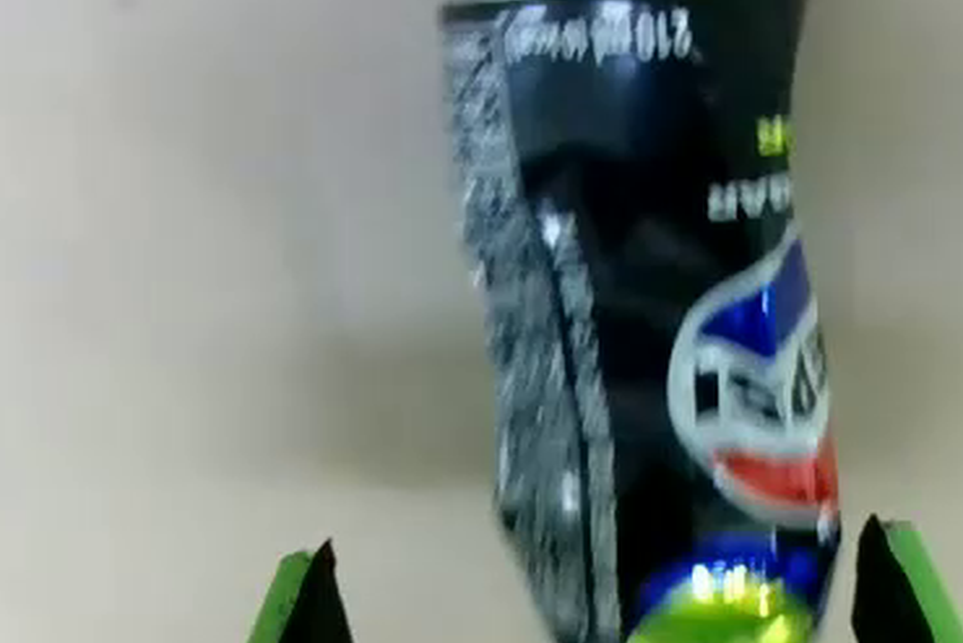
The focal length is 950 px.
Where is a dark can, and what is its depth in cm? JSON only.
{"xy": [615, 63], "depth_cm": 10.6}
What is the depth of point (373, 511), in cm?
18.7
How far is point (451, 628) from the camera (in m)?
0.198
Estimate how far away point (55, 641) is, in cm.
21.4
